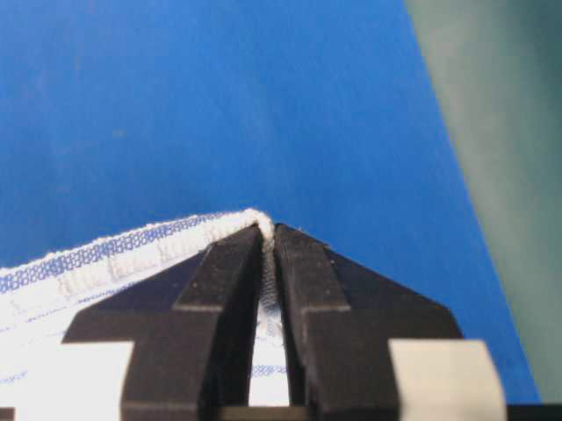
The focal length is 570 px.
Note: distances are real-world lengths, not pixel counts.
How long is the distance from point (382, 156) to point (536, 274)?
92mm

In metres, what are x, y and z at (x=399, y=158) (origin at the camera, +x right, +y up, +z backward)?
(0.062, 0.029, -0.280)

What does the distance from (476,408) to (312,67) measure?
0.242 metres

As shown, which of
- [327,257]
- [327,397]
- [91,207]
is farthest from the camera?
[91,207]

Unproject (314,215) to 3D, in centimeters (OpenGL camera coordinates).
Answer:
(1.9, 0.0, -26.8)

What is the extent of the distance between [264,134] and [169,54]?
0.064m

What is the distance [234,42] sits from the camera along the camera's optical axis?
28.5 centimetres

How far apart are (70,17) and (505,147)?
225mm

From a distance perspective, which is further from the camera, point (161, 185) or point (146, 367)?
point (161, 185)

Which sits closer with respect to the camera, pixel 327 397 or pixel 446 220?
pixel 327 397

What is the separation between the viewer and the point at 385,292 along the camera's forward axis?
92mm

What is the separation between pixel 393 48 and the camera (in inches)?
11.48

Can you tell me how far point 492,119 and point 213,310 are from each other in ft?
0.748

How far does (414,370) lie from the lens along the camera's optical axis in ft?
0.240

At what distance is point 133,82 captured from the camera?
275 mm

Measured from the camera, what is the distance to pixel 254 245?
12.5cm

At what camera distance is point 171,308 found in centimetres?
8.6

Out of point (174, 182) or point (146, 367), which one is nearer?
point (146, 367)

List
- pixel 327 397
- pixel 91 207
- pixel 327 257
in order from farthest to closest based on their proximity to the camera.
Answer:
pixel 91 207 > pixel 327 257 > pixel 327 397

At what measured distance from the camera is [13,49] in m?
0.271

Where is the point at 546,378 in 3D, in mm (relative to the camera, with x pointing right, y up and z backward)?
(124, -75, -251)

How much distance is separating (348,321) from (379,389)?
0.011m

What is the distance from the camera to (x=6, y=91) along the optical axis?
266mm
